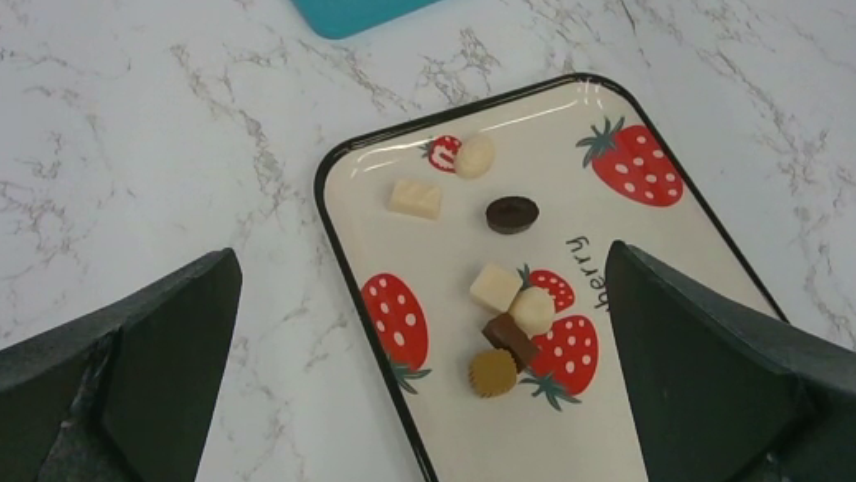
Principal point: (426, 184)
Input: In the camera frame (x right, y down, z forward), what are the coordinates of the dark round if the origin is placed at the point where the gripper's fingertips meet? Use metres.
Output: (0.059, 0.003, 0.297)
